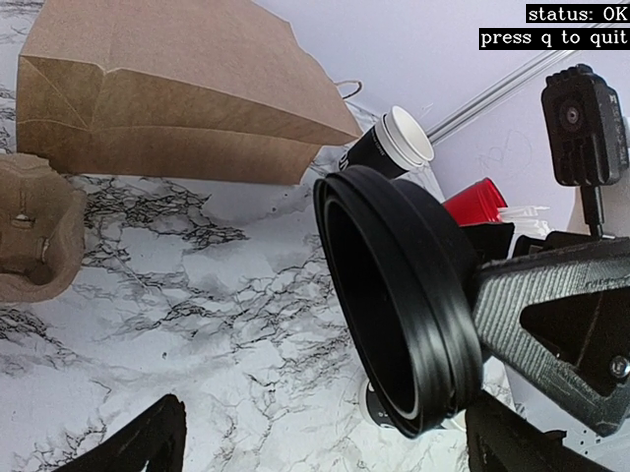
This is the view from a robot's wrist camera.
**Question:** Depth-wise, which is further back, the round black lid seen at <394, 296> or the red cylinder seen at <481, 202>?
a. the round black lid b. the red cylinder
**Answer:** b.

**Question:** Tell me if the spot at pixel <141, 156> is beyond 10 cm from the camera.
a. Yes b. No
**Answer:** a.

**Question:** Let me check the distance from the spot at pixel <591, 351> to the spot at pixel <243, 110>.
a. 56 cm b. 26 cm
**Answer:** b.

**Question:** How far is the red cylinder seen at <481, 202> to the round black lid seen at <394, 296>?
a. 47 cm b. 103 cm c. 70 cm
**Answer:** a.

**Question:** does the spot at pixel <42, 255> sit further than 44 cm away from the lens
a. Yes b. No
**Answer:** b.

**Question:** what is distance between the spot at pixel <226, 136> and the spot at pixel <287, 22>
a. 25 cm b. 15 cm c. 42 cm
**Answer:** a.

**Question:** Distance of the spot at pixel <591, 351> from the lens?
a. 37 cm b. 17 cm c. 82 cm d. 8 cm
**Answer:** d.

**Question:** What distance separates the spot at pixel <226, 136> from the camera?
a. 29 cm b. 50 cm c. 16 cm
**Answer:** a.

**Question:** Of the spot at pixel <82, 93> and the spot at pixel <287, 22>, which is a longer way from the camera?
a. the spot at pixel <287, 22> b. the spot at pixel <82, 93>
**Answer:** a.

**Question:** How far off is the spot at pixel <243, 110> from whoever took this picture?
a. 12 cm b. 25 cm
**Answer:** b.

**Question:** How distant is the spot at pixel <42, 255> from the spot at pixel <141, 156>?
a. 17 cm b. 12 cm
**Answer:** b.

